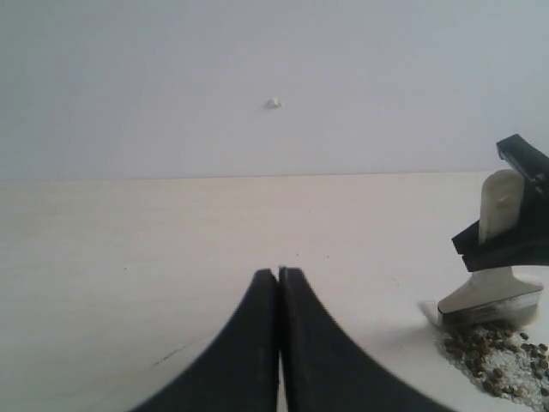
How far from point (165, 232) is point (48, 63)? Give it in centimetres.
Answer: Roughly 27.4 centimetres.
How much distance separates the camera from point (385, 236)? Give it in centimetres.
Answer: Roughly 57.0 centimetres.
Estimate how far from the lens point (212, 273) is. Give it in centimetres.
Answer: Roughly 47.7 centimetres.
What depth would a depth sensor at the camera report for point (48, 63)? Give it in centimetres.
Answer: Roughly 56.6 centimetres.
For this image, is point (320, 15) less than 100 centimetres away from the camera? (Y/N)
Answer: Y.
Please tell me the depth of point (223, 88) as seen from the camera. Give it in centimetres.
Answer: Roughly 62.7 centimetres.
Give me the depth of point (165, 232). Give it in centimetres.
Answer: Roughly 54.5 centimetres.
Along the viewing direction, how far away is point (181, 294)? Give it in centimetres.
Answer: Roughly 44.2 centimetres.
